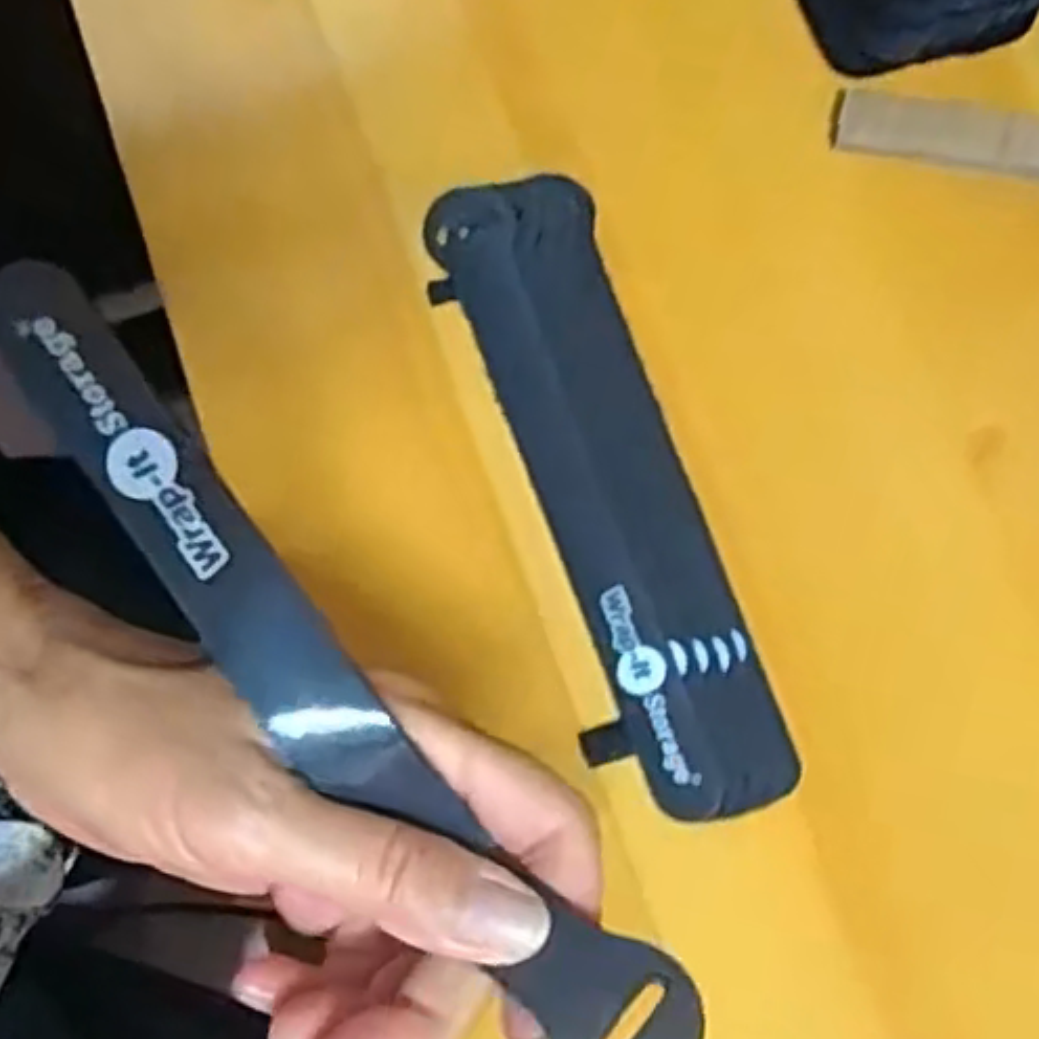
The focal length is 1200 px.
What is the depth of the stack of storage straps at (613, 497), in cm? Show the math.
Opposite edges: (478, 187), (715, 820)
Actual span ~ 19.5 cm
Apparent span = sqrt((715 - 478)**2 + (820 - 187)**2) = 676 px
Distance from the camera = focal length * actual span / apparent span = 1200 * 19.5 / 676 = 34.6 cm
